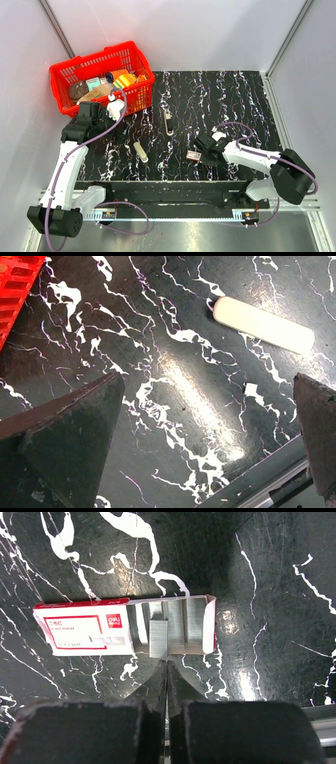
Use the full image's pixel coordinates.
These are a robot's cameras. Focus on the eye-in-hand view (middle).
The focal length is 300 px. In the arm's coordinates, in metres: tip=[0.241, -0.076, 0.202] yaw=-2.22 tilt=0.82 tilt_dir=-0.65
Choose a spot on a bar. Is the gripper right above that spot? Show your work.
Bar: pixel (263, 325)
Where the gripper would land: (206, 350)
Error right in the image: about 0.055 m
Error up in the image: about 0.028 m
Image right, in the arm's axes = (cos(yaw), sin(yaw)) = (cos(-2.22), sin(-2.22)) = (-0.605, -0.797)
Image up, in the arm's axes = (-sin(yaw), cos(yaw)) = (0.797, -0.605)
Move = error right * image right + error up * image up = 0.055 * (-0.605, -0.797) + 0.028 * (0.797, -0.605) = (-0.011, -0.061) m
New position = tip + move = (0.241, -0.076) + (-0.011, -0.061) = (0.230, -0.137) m
Distance to move = sqrt((-0.011)^2 + (-0.061)^2) = 0.062 m
Lined up (within 0.02 m)? 0.062 >= 0.02, so no
